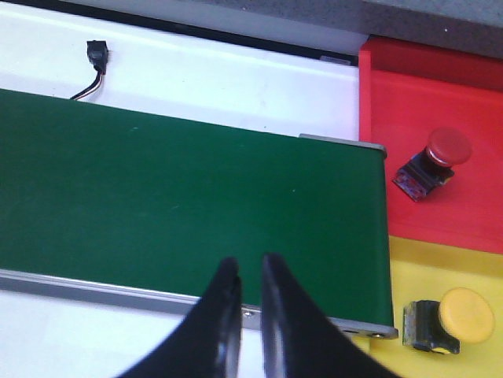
Q: Moving sideways, through which edge could the red tray at x=418, y=88 leave the frame only after the longer trip: left or right?
1) right
2) left
A: 2
Q: In the camera image, which side of the yellow button at x=467, y=316, right or left, is the one nearer the gripper?
1) left
2) right
A: 1
Q: To move the yellow button at x=467, y=316 away from the middle of the image, do I slide it left or right?
1) right
2) left
A: 1
Q: If you stood in front of the camera looking at it, would the red button at x=449, y=147 be on your right?
1) yes
2) no
A: 2
